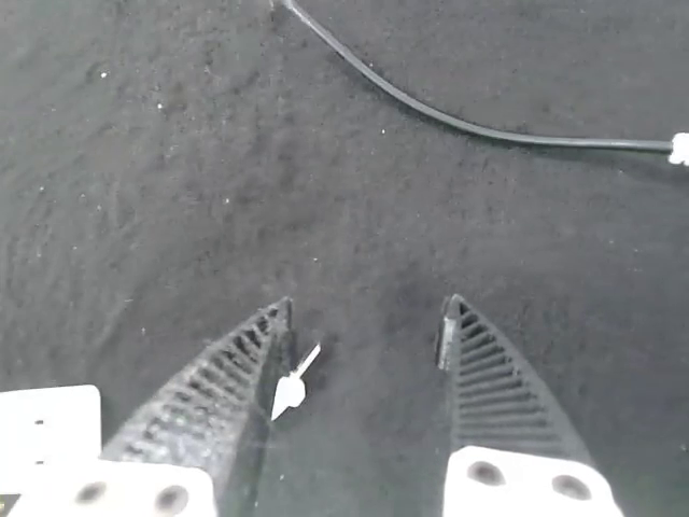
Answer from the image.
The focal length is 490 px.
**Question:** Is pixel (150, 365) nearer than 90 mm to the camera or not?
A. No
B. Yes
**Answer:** A. No

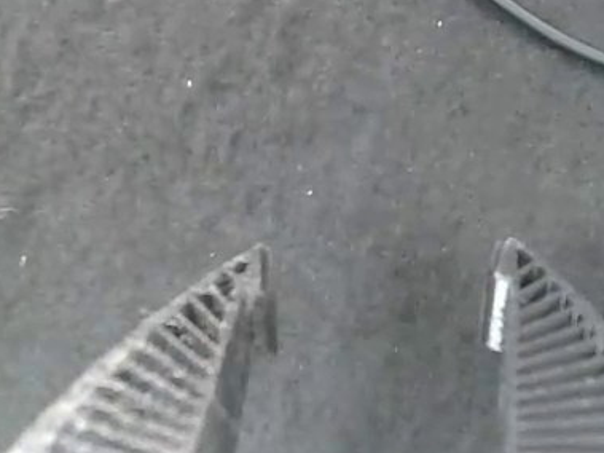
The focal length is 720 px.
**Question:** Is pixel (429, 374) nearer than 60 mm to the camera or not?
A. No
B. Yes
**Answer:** A. No

